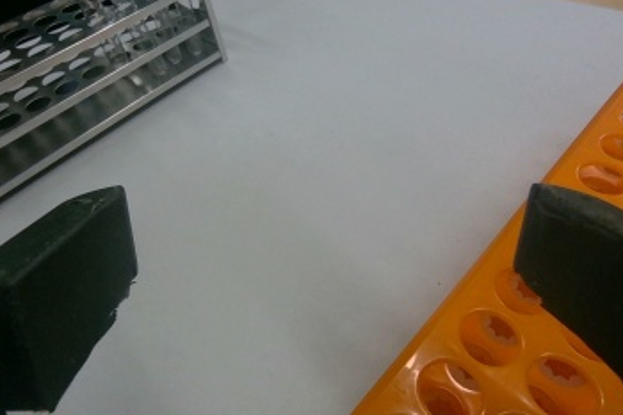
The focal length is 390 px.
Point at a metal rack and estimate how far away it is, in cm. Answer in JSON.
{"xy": [8, 118], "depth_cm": 27.3}
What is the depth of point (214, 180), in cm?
26.3
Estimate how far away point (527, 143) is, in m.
0.241
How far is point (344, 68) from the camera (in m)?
0.326
